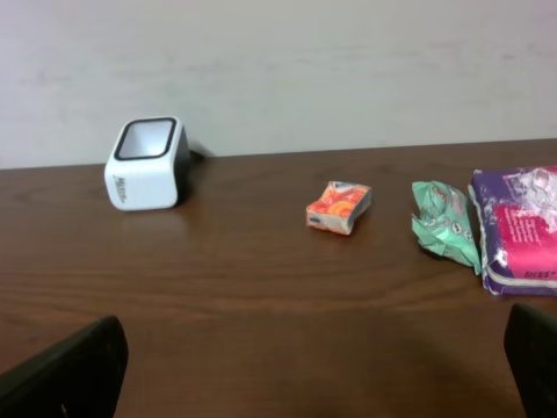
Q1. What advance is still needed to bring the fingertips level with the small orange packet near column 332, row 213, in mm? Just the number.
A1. 290

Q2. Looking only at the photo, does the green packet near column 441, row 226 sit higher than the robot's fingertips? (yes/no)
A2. yes

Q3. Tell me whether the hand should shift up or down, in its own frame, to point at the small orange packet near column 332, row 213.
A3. down

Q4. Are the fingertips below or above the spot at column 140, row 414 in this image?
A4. above

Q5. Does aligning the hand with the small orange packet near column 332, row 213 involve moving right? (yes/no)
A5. yes

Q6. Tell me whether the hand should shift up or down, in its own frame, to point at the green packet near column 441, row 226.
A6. down

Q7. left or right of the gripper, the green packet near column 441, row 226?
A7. right

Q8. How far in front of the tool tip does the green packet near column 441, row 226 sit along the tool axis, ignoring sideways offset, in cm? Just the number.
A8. 24.4

